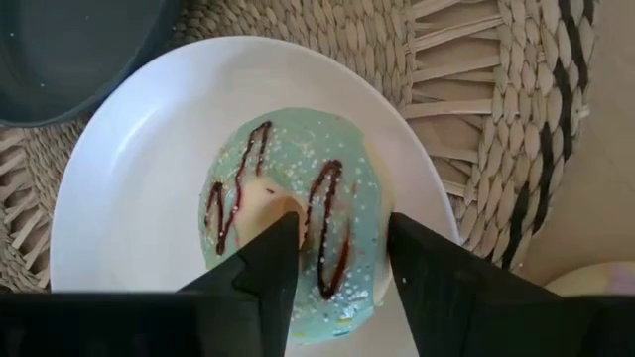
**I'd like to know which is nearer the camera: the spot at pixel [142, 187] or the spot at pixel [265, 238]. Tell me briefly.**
The spot at pixel [265, 238], I think.

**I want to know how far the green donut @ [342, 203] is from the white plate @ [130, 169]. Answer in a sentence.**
My estimate is 131 millimeters.

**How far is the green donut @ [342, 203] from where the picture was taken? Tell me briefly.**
Close to 99 millimeters.

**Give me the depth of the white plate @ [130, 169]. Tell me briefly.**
172 millimeters, roughly.

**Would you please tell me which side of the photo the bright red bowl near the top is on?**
Left side, but it's dark, not red.

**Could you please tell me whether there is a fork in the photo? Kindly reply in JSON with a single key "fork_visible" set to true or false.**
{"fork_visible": false}

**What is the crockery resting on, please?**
A woven mat.

